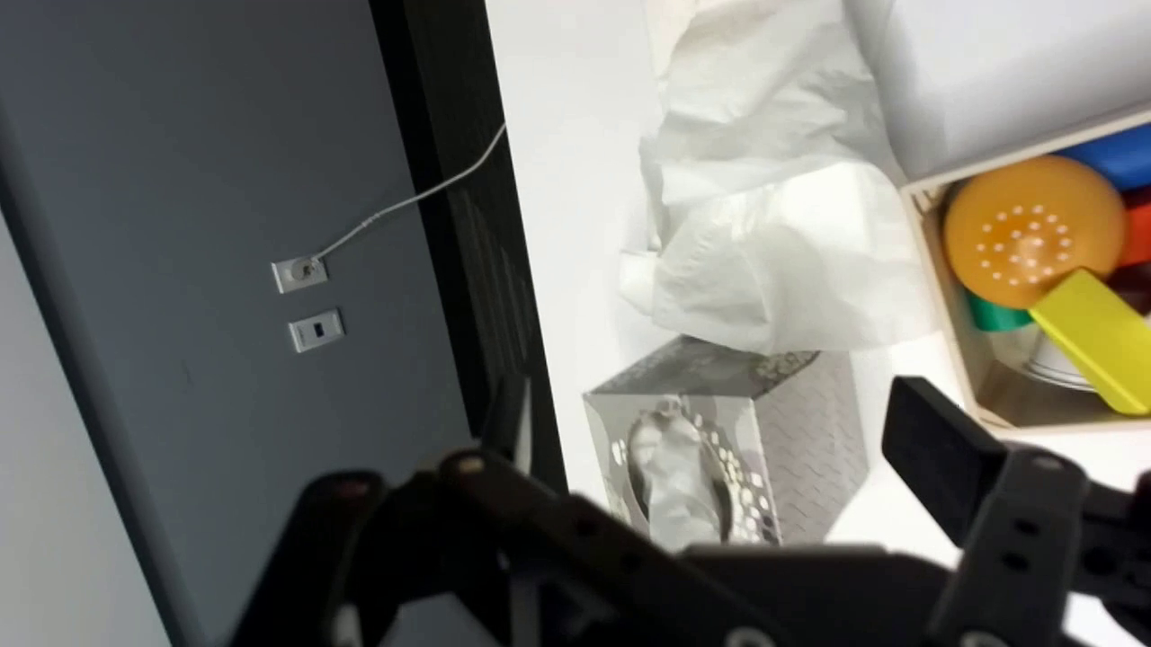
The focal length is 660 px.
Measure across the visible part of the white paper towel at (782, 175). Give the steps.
True size ≈ 15.2 cm
Edges: (647, 181), (899, 170)
Apparent size = √((899 − 647)² + (181 − 170)²) = 252 px
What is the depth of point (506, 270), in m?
1.695
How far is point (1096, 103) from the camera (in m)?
0.308
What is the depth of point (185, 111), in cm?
130.6
